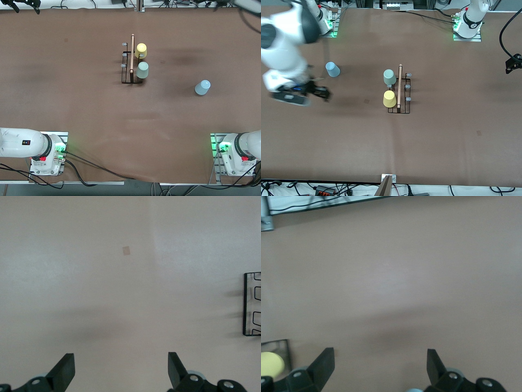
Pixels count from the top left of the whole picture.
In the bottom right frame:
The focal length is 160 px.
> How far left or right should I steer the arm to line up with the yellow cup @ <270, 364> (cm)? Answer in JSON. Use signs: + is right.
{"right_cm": -30.0}
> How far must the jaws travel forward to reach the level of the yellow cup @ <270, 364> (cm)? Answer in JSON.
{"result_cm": 22.5}
